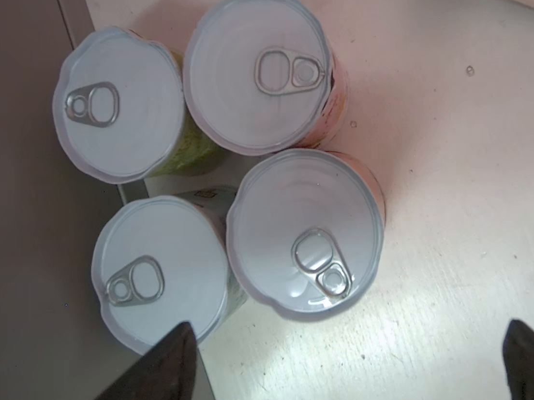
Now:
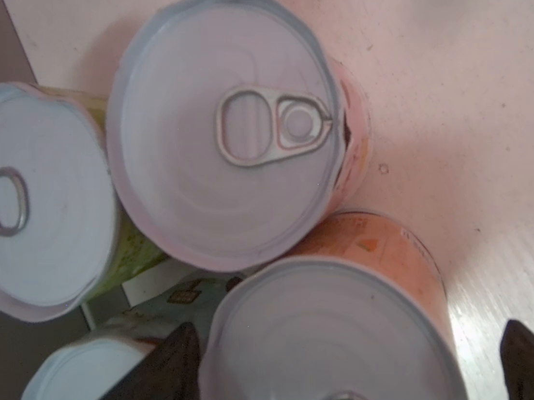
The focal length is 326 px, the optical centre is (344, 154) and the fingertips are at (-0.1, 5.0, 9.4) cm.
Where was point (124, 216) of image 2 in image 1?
[187, 119]
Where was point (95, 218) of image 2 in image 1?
[166, 120]
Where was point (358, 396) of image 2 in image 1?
[323, 231]
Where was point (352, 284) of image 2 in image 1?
[327, 166]
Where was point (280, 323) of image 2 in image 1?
[282, 186]
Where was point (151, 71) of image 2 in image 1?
[216, 31]
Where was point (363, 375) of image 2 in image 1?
[328, 219]
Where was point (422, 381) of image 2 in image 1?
[361, 225]
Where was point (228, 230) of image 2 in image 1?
[255, 131]
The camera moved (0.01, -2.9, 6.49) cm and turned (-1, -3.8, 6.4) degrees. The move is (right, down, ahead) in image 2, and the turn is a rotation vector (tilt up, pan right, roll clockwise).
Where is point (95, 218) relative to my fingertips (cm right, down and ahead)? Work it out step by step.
Match in image 1: (166, 120)
Lens distortion: small
With the camera's turn undone = (166, 120) rotated by (1, 3.8, -6.4) degrees = (190, 134)
Shift in x = 190 - 95 = 95 px
Pixels from centre = 190 - 344 = -154 px
Depth = (focal length * move right - pixels from centre * move ahead) / shift = (326 * 0.01 - (-154) * 6.49) / 95 = (3.26 - (-999.46)) / 95 = 1002.72 / 95 = 10.6 cm
Right of the camera: about -8.1 cm
Down from the camera: about 1.9 cm
From the fingertips = (right, down, depth) - fingertips = (-8.1, 1.9, 10.6) - (-0.1, 5.0, 9.4) = (-8.0, -3.1, 1.2) cm
Between the fingers? no
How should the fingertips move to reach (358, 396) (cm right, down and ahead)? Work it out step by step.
Match in image 1: (323, 231)
Lens distortion: small
With the camera's turn undone = (323, 231) rotated by (1, 3.8, -6.4) degrees = (353, 226)
Shift in y = 226 - 396 = -170 px
Pixels from centre = 226 - 154 = 72 px
Depth = (focal length * move down - pixels from centre * move ahead) / shift = (326 * (-2.9) - 72 * 6.49) / (-170) = (-945.4 - 467.28) / (-170) = -1412.68 / (-170) = 8.3 cm
Right of the camera: about 0.4 cm
Down from the camera: about 5.8 cm
From the fingertips = (right, down, depth) - fingertips = (0.4, 5.8, 8.3) - (-0.1, 5.0, 9.4) = (0.5, 0.8, -1.1) cm
Between the fingers? yes
